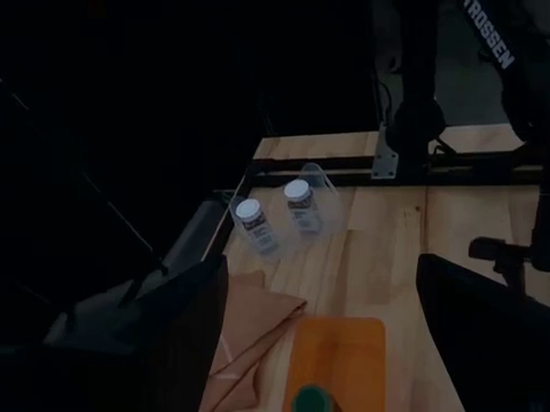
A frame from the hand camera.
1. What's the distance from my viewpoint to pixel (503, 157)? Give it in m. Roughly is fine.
Around 0.68 m
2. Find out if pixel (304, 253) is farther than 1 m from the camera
No
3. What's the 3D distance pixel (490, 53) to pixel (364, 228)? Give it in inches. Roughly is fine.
Around 15 in
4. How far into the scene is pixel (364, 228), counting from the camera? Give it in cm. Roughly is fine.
Around 70 cm
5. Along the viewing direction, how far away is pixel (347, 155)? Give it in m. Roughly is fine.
Around 0.85 m
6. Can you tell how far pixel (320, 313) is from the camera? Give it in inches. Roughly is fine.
Around 24 in
